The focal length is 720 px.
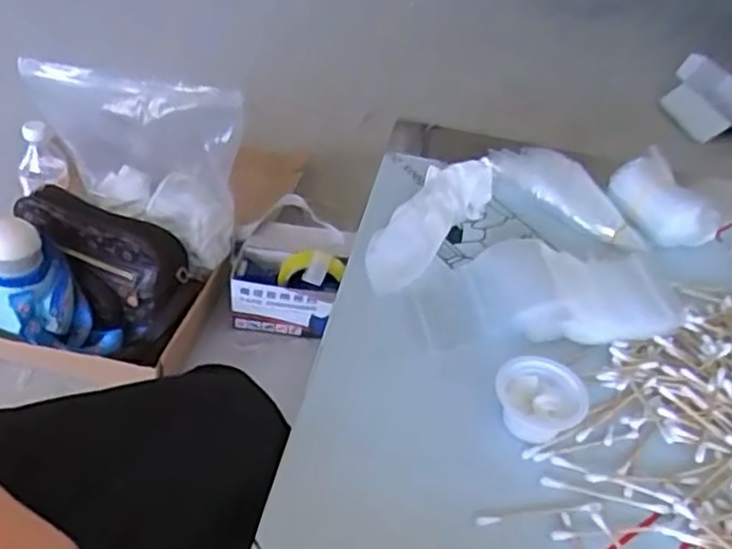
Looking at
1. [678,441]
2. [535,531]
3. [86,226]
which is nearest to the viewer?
[535,531]

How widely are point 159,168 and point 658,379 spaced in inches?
30.33

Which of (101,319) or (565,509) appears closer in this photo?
(565,509)

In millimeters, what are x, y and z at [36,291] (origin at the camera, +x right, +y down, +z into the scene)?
(-419, 21, 927)

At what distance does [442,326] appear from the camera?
0.499 meters

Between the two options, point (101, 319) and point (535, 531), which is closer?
point (535, 531)

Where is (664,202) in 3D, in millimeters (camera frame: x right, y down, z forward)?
(234, -56, 560)

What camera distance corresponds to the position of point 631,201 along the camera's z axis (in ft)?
1.896

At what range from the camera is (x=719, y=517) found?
15.66 inches

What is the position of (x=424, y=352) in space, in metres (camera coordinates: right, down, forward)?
(0.040, 0.053, 0.484)

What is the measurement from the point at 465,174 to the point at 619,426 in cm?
23.2

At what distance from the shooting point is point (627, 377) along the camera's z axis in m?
0.461

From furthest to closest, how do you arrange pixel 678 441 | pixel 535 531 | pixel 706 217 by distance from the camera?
pixel 706 217 → pixel 678 441 → pixel 535 531

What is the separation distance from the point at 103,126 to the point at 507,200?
63.1cm

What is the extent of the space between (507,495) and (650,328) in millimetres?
160

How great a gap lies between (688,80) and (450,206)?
1.356 m

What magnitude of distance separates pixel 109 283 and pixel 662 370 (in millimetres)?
752

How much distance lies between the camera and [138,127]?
96.5 centimetres

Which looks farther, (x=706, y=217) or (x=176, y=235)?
(x=176, y=235)

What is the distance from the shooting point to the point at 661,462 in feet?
1.387

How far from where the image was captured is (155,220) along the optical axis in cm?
101.6

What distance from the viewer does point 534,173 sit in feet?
1.961

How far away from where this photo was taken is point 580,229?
0.572 m
